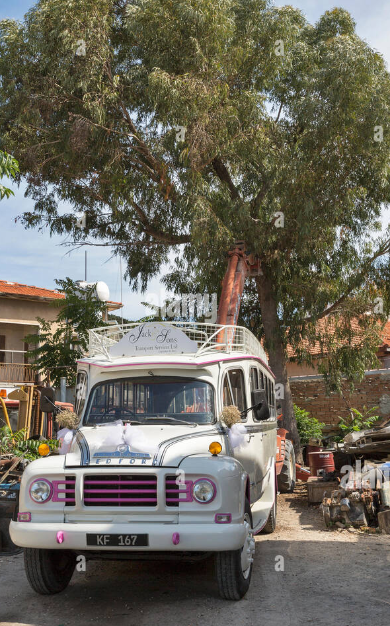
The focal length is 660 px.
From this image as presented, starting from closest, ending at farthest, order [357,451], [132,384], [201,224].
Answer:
1. [132,384]
2. [357,451]
3. [201,224]

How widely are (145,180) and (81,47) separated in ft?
11.9

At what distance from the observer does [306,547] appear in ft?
28.9

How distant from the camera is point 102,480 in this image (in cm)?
594

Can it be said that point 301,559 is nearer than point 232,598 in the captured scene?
No

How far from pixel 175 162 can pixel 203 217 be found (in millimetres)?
2017

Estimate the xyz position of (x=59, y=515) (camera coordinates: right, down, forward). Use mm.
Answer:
(-1233, 1843, 5931)

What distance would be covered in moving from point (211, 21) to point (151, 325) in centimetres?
1151

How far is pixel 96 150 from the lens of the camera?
17.2 m

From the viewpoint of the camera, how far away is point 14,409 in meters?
29.0

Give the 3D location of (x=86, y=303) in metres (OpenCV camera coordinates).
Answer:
(-2.83, -0.24, 17.18)

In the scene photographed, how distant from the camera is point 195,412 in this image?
6952 millimetres

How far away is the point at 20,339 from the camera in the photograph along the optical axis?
97.6 feet

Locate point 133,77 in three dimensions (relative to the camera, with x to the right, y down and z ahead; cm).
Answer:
(-160, -608, 1735)

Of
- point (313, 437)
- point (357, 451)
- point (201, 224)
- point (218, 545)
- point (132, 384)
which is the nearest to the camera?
point (218, 545)

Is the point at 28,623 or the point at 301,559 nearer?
the point at 28,623

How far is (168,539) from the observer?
18.4 ft

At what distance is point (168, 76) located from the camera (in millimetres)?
16028

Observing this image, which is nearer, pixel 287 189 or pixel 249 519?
pixel 249 519

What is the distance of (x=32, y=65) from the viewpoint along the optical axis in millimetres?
18043

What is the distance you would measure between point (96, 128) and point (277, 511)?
1036cm

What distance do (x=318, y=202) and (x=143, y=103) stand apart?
5.26 meters

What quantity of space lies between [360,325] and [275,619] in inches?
550
